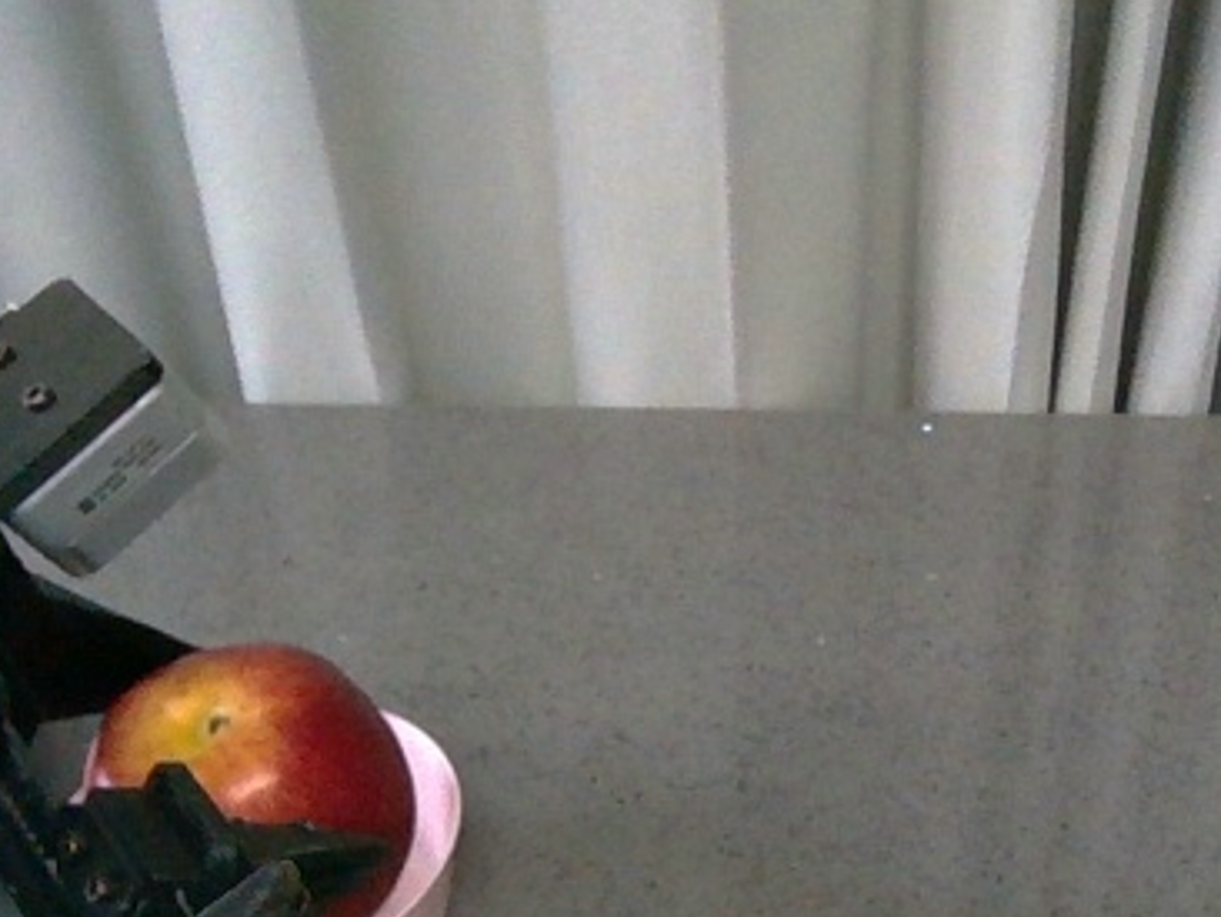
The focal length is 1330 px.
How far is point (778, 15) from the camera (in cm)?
59.7
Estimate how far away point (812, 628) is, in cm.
53.0
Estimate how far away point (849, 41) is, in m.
0.615
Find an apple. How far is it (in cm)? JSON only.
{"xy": [271, 728], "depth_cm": 30.8}
